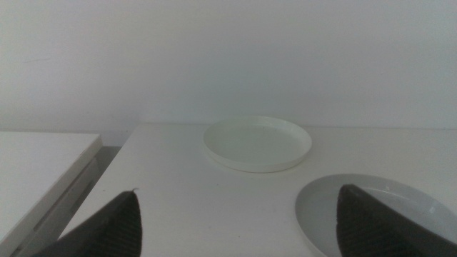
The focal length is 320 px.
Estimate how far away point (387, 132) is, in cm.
60.2
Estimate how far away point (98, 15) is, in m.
0.564
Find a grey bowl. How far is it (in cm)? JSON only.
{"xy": [322, 210], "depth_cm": 40.3}
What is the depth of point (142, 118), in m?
0.645
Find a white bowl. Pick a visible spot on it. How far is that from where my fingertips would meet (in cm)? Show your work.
Where the fingertips would meet: at (242, 207), depth ~ 11.9 cm
White bowl: at (258, 143), depth ~ 56.6 cm
Ahead = object depth - fingertip depth = 56.6 - 11.9 = 44.7 cm
Right of the fingertips ~ 4.2 cm
Down from the fingertips ~ -0.6 cm
Distance = sqrt(ahead**2 + right**2 + down**2) = sqrt(44.7**2 + 4.2**2 + (-0.6)**2) = 44.9 cm
